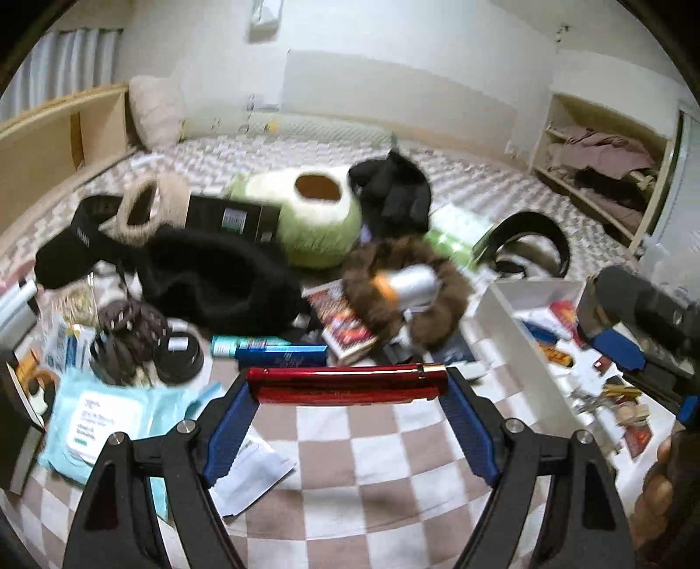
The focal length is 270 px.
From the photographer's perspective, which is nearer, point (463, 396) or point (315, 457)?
point (463, 396)

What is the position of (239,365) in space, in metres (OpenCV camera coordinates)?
(-0.091, 0.055, 0.212)

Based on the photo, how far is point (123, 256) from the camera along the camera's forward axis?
252 millimetres

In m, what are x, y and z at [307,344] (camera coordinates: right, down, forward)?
(-0.035, 0.038, 0.231)

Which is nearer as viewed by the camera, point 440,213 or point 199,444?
point 199,444

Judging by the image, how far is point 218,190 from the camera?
0.481 metres

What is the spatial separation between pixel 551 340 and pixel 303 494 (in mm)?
330

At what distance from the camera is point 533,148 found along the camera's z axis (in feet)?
3.559

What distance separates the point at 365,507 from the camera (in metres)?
0.141

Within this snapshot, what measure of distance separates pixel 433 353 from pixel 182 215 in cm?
35.3

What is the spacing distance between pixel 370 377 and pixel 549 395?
0.204m

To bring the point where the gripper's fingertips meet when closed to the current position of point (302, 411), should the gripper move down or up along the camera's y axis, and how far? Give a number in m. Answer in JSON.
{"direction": "down", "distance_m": 0.051}

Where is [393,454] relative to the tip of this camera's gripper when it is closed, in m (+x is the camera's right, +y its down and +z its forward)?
(0.035, 0.079, 0.044)

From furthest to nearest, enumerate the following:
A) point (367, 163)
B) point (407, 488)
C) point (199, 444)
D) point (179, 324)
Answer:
point (367, 163) > point (179, 324) > point (407, 488) > point (199, 444)

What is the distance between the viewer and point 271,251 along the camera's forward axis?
0.750 feet

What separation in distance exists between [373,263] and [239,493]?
0.259 metres

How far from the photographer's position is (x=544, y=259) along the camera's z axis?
0.463m

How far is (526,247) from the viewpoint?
1.609ft

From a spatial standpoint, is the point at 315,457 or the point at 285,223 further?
the point at 285,223

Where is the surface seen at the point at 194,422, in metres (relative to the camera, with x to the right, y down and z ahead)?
(-0.047, 0.037, 0.067)

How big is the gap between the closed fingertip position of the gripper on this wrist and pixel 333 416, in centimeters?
8.5

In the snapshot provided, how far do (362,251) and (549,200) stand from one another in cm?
107.9

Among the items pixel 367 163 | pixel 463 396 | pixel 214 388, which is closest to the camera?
pixel 463 396

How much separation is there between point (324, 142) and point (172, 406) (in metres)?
0.951

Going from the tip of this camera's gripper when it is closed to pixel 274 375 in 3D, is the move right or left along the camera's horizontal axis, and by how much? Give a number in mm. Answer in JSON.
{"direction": "left", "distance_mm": 27}

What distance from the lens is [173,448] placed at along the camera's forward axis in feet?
0.178

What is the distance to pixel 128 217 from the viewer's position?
0.906ft
